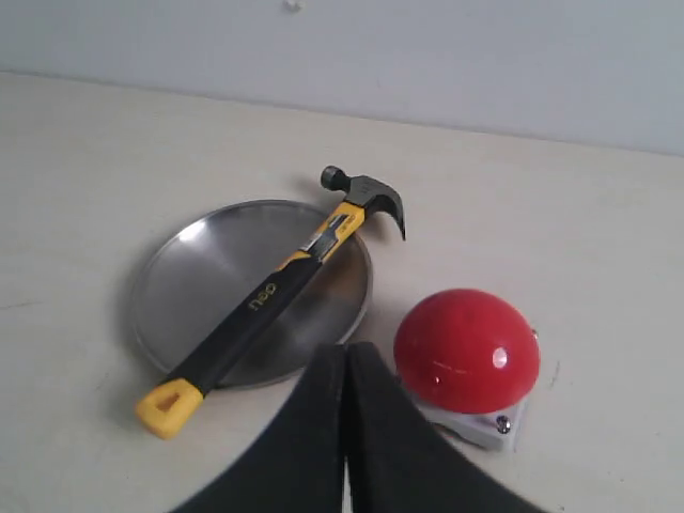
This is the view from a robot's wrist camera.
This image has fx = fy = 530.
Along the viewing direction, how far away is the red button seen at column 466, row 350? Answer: 32.0 centimetres.
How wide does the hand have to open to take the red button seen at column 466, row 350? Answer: 9.0 centimetres.
